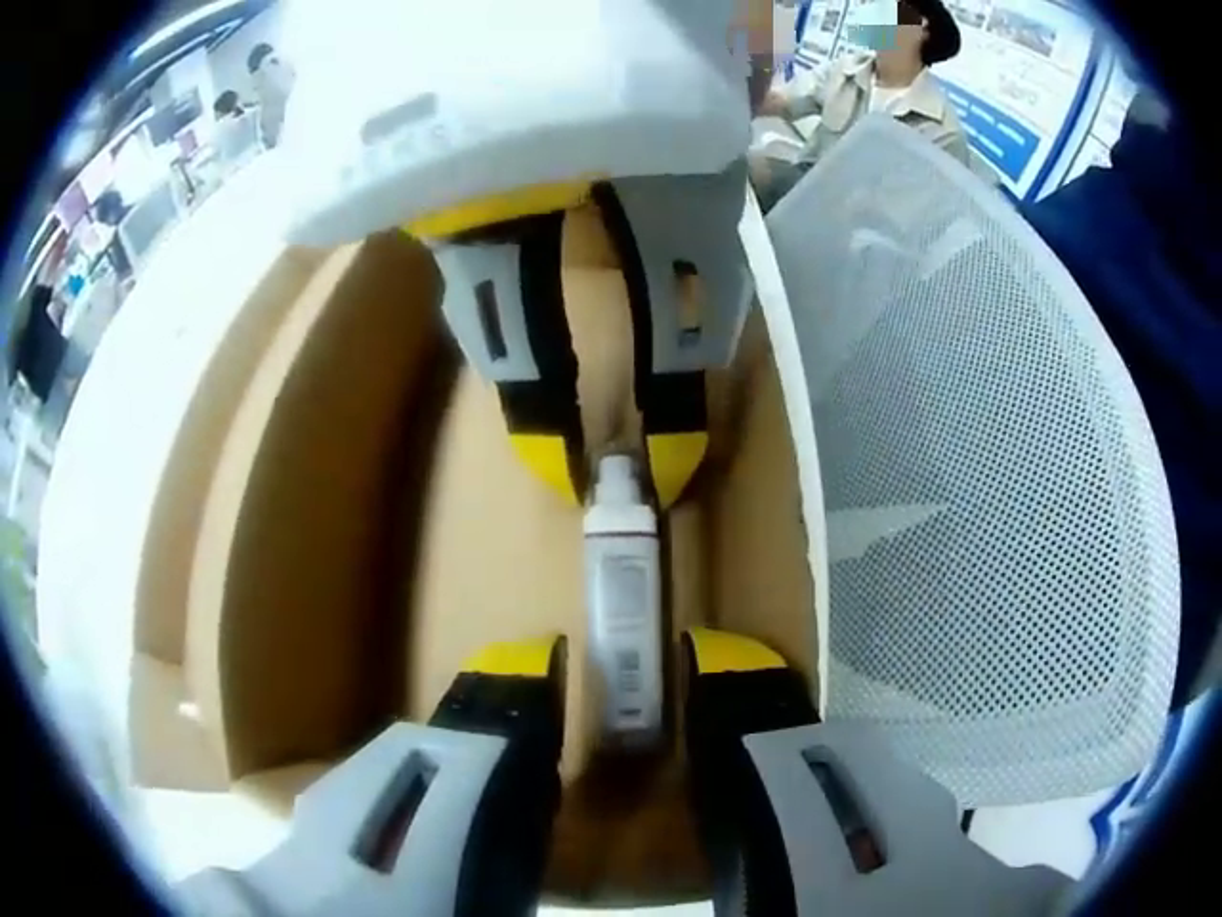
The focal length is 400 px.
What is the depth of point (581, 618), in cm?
15.6
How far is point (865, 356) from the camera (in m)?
0.224
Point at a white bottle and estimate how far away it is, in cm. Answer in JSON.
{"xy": [621, 524], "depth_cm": 14.5}
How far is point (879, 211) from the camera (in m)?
0.211
